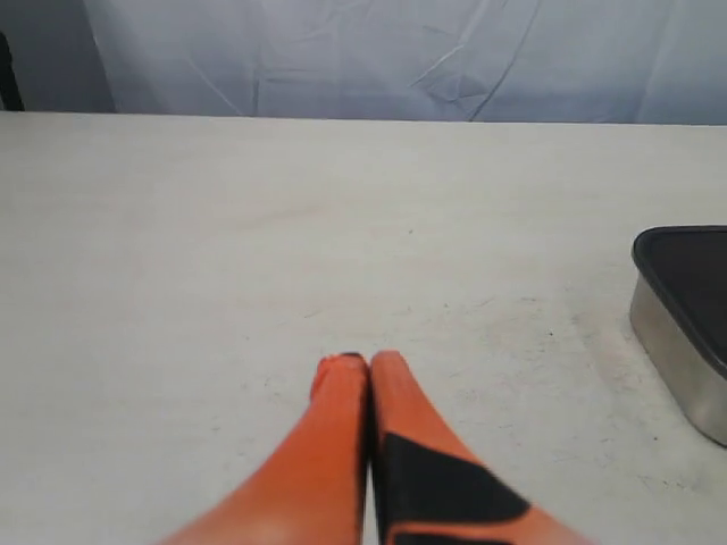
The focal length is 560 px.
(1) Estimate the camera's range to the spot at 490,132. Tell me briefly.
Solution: About 65.9 cm.
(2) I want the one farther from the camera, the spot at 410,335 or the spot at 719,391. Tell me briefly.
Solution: The more distant is the spot at 410,335.
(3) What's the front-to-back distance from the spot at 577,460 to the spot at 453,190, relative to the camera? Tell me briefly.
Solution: It's 22.9 cm farther away.
